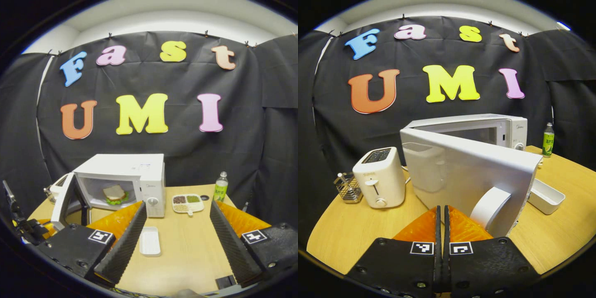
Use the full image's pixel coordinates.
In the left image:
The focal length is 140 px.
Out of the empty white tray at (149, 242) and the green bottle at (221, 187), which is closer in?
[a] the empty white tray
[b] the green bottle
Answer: a
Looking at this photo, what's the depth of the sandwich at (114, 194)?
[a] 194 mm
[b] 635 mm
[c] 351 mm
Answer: b
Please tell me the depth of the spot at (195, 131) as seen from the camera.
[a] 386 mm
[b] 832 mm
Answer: b
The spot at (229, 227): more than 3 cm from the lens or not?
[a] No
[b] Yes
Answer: b
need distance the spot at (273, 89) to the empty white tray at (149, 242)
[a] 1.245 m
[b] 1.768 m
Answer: a
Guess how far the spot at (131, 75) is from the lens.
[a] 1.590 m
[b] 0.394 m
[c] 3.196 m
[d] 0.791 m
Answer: d
